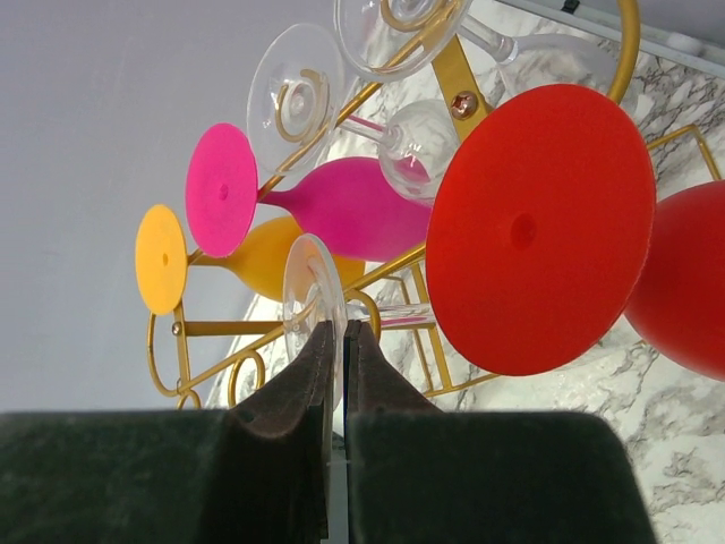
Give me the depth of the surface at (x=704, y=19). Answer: 364 millimetres
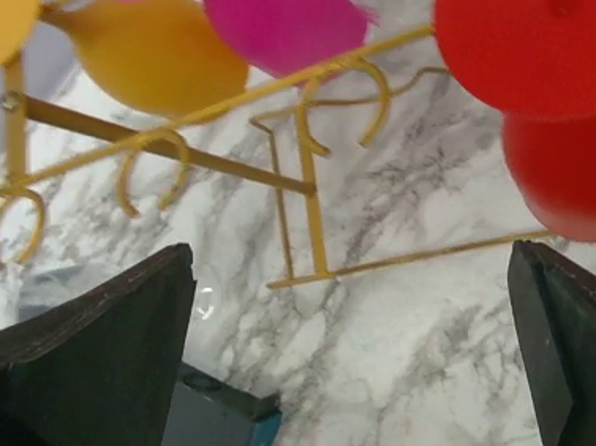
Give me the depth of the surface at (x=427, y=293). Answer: 531 millimetres
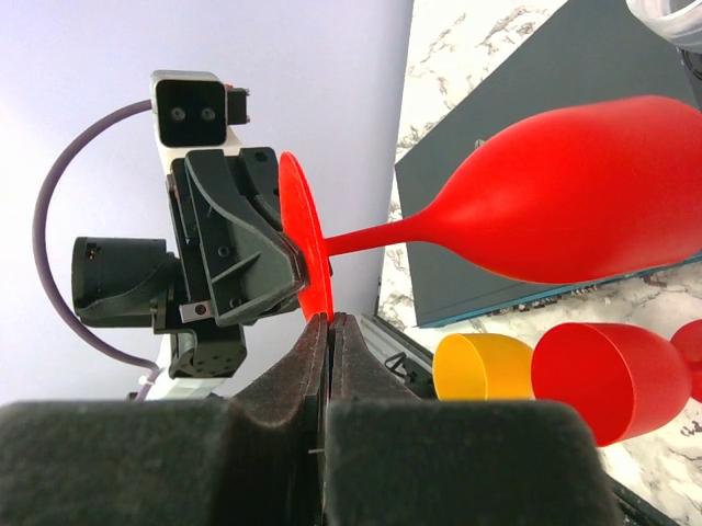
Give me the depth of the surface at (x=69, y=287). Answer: 707 millimetres
